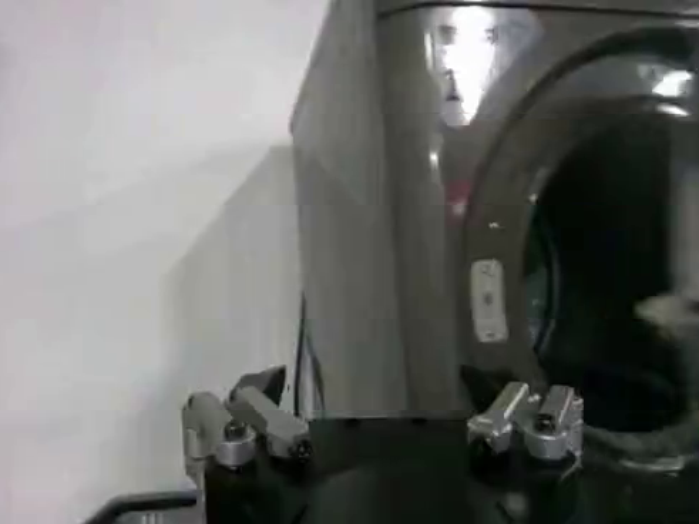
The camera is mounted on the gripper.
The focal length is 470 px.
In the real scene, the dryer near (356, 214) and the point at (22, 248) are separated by 0.871 m, point to point.
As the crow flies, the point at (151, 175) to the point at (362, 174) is 0.764 m.
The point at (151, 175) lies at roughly 1.139 m from the camera.
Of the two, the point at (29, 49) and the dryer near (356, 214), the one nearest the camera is the dryer near (356, 214).
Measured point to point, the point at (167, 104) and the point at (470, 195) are 0.949 m apart.
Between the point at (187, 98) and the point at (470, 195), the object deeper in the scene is the point at (187, 98).
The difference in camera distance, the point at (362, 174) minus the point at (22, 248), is -0.497 m.
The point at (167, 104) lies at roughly 1.168 m from the camera.
